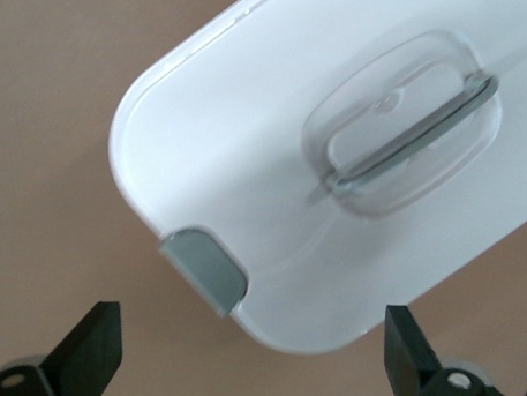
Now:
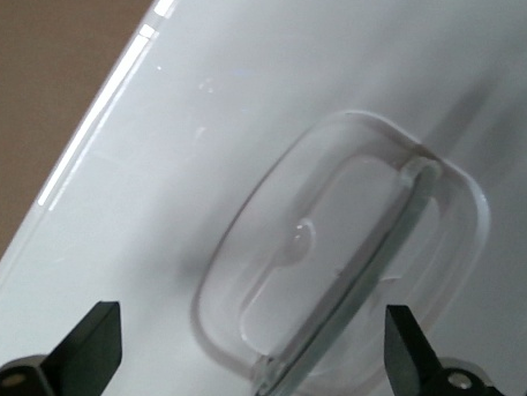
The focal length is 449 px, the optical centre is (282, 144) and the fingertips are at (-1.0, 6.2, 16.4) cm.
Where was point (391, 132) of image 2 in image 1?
[468, 55]
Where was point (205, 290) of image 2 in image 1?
[317, 112]
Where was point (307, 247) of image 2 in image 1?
[393, 106]
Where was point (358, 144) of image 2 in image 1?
[445, 56]
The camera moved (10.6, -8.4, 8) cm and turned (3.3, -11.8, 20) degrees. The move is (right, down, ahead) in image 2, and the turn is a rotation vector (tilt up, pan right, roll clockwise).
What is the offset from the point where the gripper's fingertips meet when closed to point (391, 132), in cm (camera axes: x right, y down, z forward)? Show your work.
Same point in image 1: (468, 55)
Lens distortion: small
Without the rotation = (468, 55) rotated by (-3.3, 11.8, -20) degrees = (539, -7)
Shift in x = 539 − 391 = 148 px
Pixels from centre = 539 − 282 = 257 px
Depth = (focal length × move right − pixels from centre × move ahead) / shift = (449 × 10.6 − 257 × 8) / 148 = (4759.4 − 2056) / 148 = 2703.4 / 148 = 18.3 cm
Right of the camera = (x − centre x) × depth / focal length = (391 − 282) × 18.3 / 449 = 4.4 cm
Down from the camera = (y − centre y) × depth / focal length = (132 − 144) × 18.3 / 449 = -0.5 cm
From the fingertips = (right, down, depth) − fingertips = (4.4, -0.5, 18.3) − (-1.0, 6.2, 16.4) = (5.4, -6.7, 1.9) cm
Between the fingers? no
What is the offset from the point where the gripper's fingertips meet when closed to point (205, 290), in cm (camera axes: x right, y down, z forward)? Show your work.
Same point in image 1: (317, 112)
Lens distortion: small
Without the rotation = (317, 112) rotated by (-3.3, 11.8, -20) degrees = (402, 110)
Shift in x = 402 − 205 = 197 px
Pixels from centre = 402 − 282 = 120 px
Depth = (focal length × move right − pixels from centre × move ahead) / shift = (449 × 10.6 − 120 × 8) / 197 = (4759.4 − 960) / 197 = 3799.4 / 197 = 19.3 cm
Right of the camera = (x − centre x) × depth / focal length = (205 − 282) × 19.3 / 449 = -3.3 cm
Down from the camera = (y − centre y) × depth / focal length = (290 − 144) × 19.3 / 449 = 6.3 cm
From the fingertips = (right, down, depth) − fingertips = (-3.3, 6.3, 19.3) − (-1.0, 6.2, 16.4) = (-2.3, 0.1, 2.9) cm
Between the fingers? no
